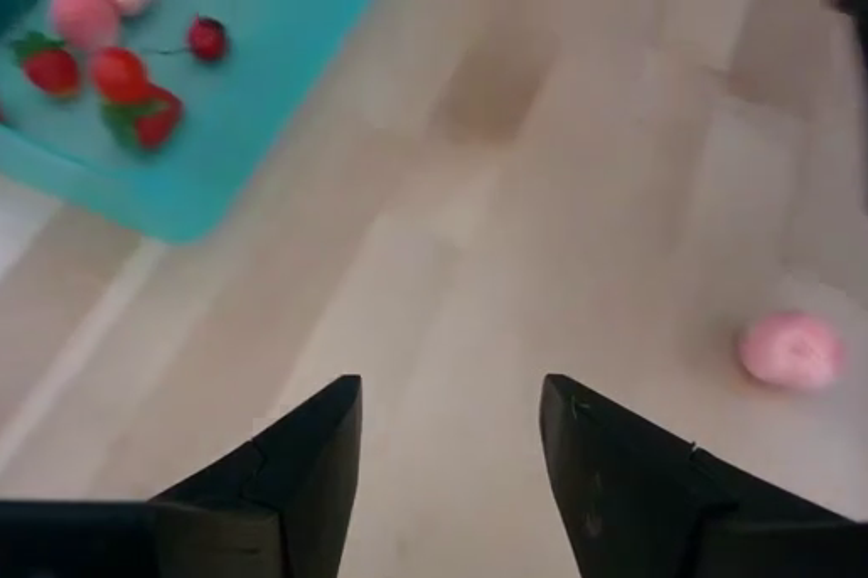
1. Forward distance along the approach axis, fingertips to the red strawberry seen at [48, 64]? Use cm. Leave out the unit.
20.2
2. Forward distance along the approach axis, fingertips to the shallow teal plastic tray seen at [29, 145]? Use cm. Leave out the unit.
11.4
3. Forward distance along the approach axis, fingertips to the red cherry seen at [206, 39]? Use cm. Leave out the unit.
22.3
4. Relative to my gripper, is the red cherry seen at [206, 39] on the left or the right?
left
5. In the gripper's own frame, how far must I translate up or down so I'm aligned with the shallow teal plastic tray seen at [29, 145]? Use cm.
up: 4.4
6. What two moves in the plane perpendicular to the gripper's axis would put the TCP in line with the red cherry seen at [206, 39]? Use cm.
left: 11.0, up: 9.2
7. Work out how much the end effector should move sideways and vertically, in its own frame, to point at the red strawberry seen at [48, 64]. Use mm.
left: 185, up: 79
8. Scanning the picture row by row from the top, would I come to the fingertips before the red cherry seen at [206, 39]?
no
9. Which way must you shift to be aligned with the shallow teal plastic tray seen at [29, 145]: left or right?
left
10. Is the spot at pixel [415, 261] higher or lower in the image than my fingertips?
higher
